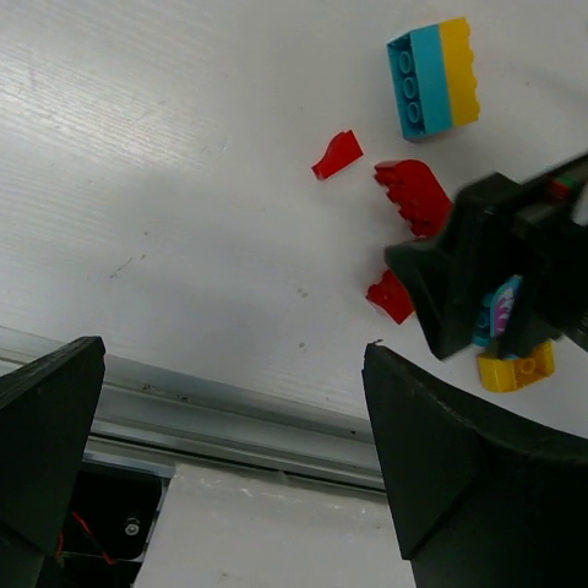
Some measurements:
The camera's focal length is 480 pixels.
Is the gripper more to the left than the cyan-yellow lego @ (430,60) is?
yep
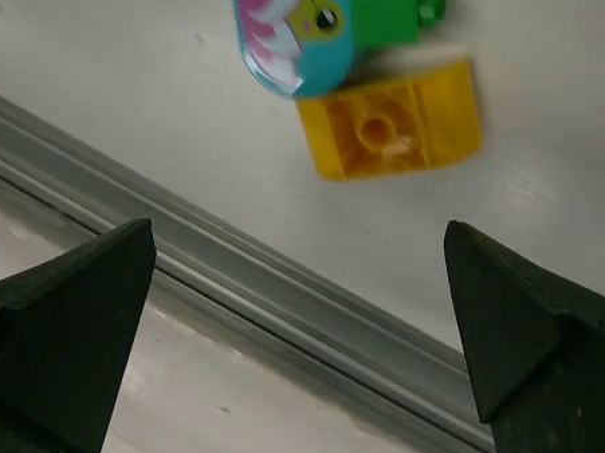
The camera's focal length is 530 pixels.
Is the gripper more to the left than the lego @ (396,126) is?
yep
